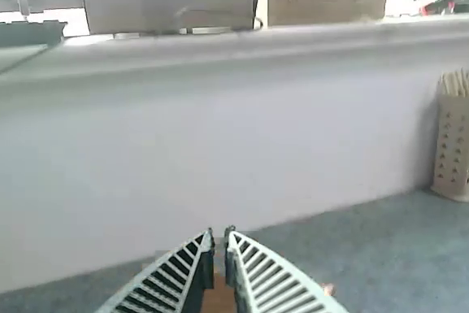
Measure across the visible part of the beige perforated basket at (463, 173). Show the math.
True size ~ 16.1 cm
Edges: (461, 201), (468, 98)
Size in pixels = sqrt((468 - 461)**2 + (201 - 98)**2) = 103 px
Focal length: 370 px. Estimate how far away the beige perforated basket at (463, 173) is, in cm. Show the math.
Distance = focal length * true size / size in pixels = 370 * 16.1 / 103 = 57.8 cm
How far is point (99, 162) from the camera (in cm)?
44.1
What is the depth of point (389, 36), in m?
0.508
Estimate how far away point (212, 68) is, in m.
0.446
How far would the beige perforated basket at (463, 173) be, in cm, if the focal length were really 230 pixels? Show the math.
Distance = focal length * true size / size in pixels = 230 * 16.1 / 103 = 36.0 cm
